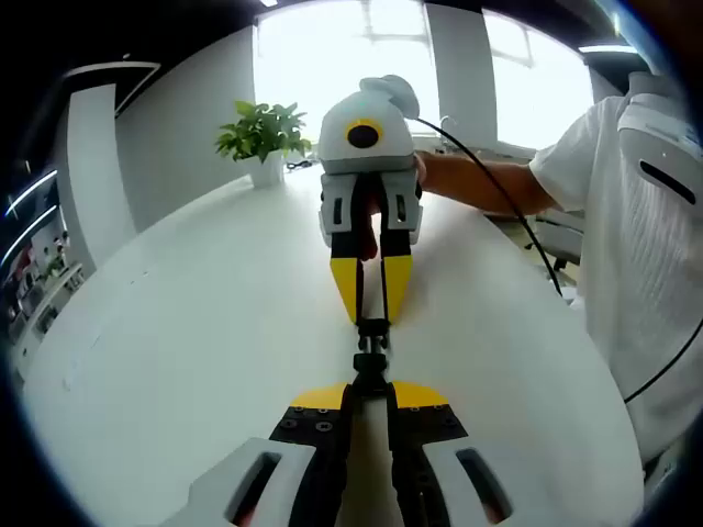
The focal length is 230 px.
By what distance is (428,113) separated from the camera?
170.8 cm

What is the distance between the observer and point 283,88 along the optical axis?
5.201ft

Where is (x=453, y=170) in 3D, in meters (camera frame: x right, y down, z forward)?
(0.120, -0.138, 0.266)

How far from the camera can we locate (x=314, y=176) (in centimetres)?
79.1

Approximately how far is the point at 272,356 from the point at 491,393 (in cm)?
14.8

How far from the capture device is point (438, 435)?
0.061 m

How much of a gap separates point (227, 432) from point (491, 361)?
174mm

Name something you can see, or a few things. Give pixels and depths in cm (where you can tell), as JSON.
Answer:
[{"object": "black cable", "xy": [510, 201]}, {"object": "white shirt", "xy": [642, 230]}, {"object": "potted plant", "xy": [261, 137], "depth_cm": 64.8}, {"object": "white table", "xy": [197, 329], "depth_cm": 17.4}, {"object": "small black plastic buckle", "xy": [371, 349], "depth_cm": 14.9}]

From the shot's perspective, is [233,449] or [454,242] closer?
[233,449]

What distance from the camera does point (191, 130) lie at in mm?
1560

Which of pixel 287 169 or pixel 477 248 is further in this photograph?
pixel 287 169

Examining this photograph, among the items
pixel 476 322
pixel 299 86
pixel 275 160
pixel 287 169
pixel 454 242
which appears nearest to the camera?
pixel 476 322

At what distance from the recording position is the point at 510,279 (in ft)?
0.649

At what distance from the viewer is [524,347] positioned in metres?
0.133

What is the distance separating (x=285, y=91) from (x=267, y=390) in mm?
2440

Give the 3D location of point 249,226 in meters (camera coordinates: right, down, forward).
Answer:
(-0.205, -0.091, 0.388)

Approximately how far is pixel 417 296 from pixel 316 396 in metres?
0.127

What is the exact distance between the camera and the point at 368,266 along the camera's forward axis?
0.238 meters
